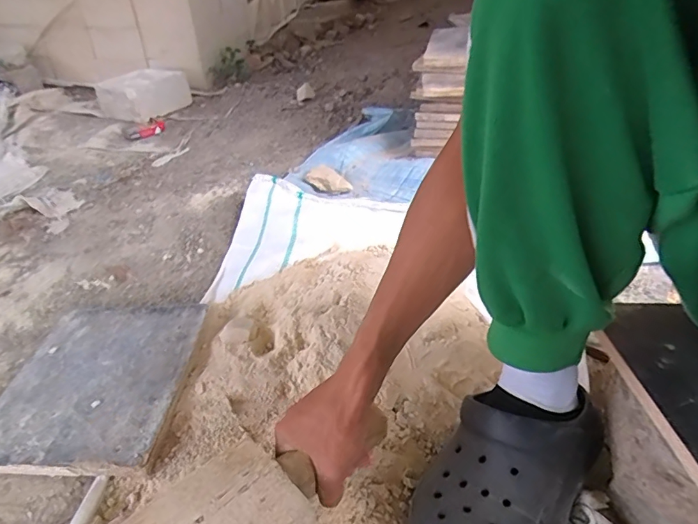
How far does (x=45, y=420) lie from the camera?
49.8 cm

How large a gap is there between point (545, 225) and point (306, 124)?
3.273 feet

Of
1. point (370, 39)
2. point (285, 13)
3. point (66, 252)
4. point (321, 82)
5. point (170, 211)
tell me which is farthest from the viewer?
point (285, 13)

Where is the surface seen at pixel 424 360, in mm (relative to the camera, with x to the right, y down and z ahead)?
(91, 122, 571)

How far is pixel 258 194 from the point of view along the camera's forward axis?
83.2cm

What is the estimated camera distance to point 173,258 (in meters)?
0.778

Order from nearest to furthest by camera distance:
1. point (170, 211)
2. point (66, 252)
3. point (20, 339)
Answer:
point (20, 339) → point (66, 252) → point (170, 211)

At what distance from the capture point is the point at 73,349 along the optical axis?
1.911 feet

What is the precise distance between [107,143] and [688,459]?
4.159ft

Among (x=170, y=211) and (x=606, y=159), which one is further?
(x=170, y=211)

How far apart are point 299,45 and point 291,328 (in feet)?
4.916

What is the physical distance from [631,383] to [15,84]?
68.73 inches

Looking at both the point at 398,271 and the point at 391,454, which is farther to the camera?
the point at 391,454

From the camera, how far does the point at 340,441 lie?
0.385 meters

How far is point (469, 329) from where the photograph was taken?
632 millimetres

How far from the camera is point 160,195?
3.066 feet

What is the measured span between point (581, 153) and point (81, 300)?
2.370 ft

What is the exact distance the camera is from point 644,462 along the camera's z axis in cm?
40.8

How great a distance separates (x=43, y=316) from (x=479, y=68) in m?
0.704

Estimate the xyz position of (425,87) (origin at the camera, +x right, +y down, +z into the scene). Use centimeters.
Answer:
(14.6, -34.1, 89.9)

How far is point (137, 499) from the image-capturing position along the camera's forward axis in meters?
0.445

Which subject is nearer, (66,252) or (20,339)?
(20,339)

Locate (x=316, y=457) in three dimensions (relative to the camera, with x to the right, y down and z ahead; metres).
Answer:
(-0.029, 0.168, 0.388)
